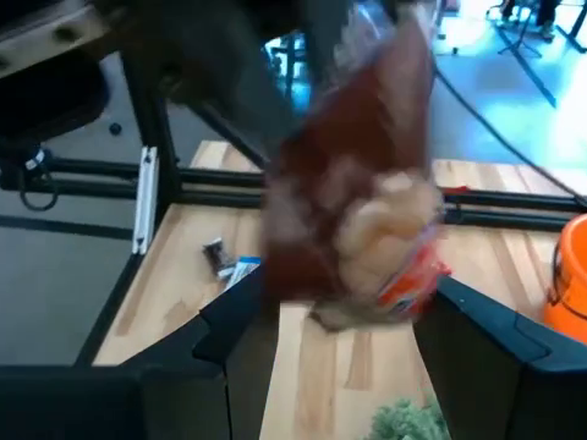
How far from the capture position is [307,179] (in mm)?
77

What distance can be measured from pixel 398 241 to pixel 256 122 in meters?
0.04

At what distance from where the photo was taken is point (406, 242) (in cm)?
7.5

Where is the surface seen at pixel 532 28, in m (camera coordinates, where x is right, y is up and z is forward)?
(2.502, 2.004, 3.965)

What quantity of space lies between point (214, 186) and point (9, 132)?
54.7 centimetres

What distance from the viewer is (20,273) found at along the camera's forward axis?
5.248 feet

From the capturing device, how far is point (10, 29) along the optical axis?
10.3cm

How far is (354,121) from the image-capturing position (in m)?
0.07

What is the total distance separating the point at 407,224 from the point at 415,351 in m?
0.45

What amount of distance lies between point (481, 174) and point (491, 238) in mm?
175

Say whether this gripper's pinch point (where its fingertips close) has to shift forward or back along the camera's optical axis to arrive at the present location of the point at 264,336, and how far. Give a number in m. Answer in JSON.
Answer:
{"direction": "back", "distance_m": 0.026}

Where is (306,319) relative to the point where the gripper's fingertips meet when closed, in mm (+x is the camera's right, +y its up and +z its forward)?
(0, -107, 392)

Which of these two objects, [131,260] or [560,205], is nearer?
[131,260]

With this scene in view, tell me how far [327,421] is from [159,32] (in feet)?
1.37

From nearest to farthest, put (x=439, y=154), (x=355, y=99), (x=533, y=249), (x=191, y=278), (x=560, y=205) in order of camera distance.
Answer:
1. (x=355, y=99)
2. (x=191, y=278)
3. (x=533, y=249)
4. (x=560, y=205)
5. (x=439, y=154)

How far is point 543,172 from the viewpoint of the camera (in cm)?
73.7

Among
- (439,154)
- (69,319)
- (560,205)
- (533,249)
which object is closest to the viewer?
(533,249)

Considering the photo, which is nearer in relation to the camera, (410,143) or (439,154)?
(410,143)

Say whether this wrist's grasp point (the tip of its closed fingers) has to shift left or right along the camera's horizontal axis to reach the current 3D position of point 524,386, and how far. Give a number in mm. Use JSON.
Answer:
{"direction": "right", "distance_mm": 18}

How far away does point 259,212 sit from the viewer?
0.64 m

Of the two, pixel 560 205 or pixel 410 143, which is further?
pixel 560 205

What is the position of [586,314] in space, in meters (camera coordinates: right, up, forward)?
(0.310, -0.100, 0.399)

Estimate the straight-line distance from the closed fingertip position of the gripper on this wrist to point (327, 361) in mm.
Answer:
383

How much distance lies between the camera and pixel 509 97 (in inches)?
113.17

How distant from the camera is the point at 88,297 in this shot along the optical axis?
1515 millimetres

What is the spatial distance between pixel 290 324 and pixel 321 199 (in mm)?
441

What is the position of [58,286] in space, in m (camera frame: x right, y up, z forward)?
(-0.888, -0.252, 1.552)
